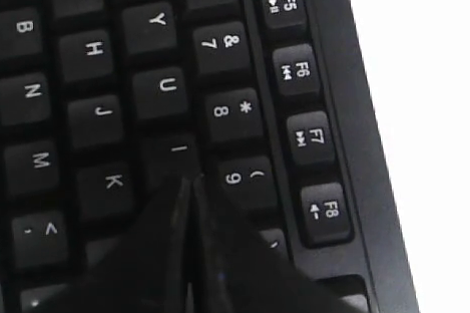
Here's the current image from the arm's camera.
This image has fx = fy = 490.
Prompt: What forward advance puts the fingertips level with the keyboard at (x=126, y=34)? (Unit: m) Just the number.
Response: 0.034

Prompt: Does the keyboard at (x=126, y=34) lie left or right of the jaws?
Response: left

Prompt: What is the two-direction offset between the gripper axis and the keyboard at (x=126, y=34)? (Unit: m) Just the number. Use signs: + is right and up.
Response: -0.017, 0.043

